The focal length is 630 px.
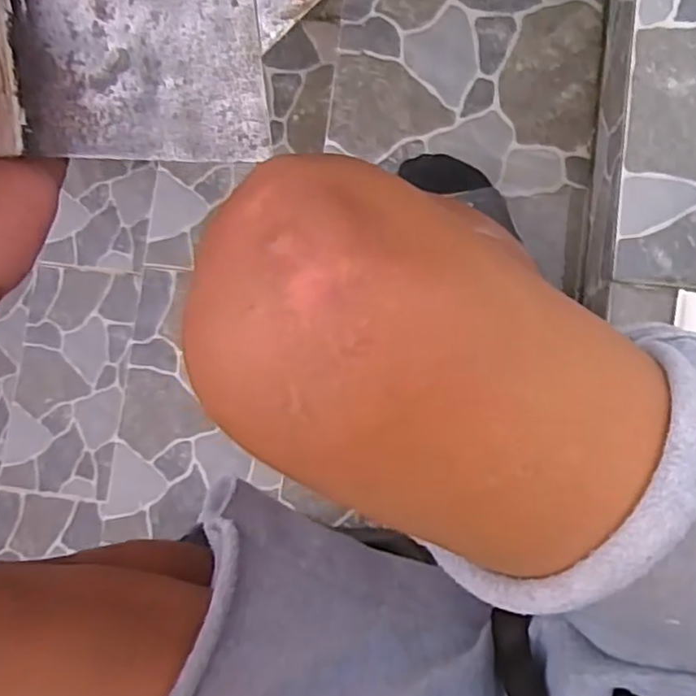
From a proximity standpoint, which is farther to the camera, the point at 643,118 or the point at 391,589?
the point at 643,118

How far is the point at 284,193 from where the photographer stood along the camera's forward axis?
0.191 meters

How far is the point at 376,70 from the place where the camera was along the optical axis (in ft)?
2.271

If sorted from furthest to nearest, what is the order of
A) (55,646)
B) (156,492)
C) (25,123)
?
(156,492)
(55,646)
(25,123)

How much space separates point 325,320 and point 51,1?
0.144 m

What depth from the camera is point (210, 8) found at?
0.680 feet

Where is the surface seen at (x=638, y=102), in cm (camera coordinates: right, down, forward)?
(24.5, -20.6, 48.1)

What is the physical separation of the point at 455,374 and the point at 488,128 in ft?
1.832

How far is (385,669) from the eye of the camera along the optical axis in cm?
34.6

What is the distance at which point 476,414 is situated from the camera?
0.188 meters

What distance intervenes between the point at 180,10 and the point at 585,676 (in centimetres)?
33.9

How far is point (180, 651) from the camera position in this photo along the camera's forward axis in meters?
0.287

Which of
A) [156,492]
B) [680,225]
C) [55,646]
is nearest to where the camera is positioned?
[55,646]

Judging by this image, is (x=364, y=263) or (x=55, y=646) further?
(x=55, y=646)

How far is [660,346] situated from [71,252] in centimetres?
114.7

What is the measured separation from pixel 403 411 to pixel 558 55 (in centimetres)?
61.7

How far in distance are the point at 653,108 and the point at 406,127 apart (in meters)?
0.285

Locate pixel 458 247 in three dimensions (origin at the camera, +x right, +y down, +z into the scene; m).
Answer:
(0.036, -0.033, 0.195)

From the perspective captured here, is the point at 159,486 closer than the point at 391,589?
No

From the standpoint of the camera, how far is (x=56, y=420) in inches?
47.96

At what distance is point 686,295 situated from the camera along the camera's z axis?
0.470m

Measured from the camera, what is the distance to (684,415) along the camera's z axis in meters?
0.217

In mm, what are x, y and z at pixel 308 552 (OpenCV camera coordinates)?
(-20, 119, 398)
